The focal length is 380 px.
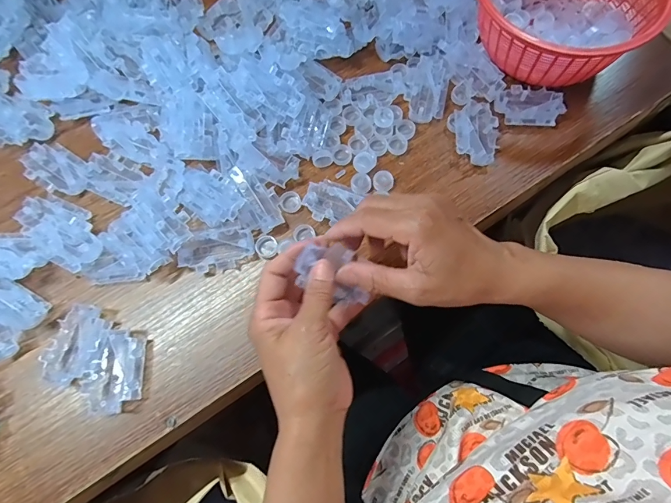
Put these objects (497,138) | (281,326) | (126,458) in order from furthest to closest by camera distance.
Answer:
(497,138)
(126,458)
(281,326)

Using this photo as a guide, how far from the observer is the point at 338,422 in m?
0.27

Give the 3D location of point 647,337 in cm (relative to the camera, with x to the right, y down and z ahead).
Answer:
(25.1, 6.9, 28.9)

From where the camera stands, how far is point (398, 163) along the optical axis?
1.283ft

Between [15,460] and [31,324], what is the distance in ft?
0.36

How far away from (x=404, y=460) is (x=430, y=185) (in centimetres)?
26.4

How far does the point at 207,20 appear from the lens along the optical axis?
1.510ft

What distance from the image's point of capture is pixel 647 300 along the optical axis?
28.5 centimetres

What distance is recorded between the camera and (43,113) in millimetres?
437

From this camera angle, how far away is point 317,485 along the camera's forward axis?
25.5cm

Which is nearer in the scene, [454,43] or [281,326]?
[281,326]

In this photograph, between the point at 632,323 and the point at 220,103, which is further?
the point at 220,103

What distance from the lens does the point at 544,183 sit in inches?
15.67

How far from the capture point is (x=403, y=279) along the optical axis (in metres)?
0.27

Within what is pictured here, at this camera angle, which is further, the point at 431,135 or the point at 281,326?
the point at 431,135

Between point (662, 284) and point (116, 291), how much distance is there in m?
0.47

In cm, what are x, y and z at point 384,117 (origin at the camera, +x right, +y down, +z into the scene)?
(5.2, -14.0, 39.9)

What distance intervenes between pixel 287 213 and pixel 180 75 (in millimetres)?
180

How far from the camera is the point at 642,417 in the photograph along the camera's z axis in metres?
0.21

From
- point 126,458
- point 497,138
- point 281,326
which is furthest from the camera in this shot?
point 497,138

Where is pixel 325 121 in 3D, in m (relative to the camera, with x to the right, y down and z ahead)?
(-0.008, -0.135, 0.401)

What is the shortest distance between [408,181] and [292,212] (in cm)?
12.0

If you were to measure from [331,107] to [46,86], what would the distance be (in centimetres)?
29.5
